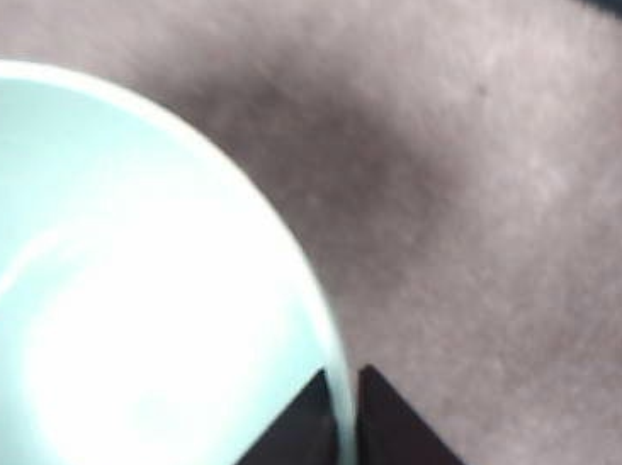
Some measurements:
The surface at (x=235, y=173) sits 0.111 m from the camera.
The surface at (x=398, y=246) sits 0.167 m from the camera.
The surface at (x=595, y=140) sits 0.160 m from the camera.
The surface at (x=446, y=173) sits 0.166 m from the camera.
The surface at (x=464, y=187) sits 0.165 m from the camera.
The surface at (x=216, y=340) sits 0.162 m from the camera.
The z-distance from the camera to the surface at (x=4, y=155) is 0.142 m.
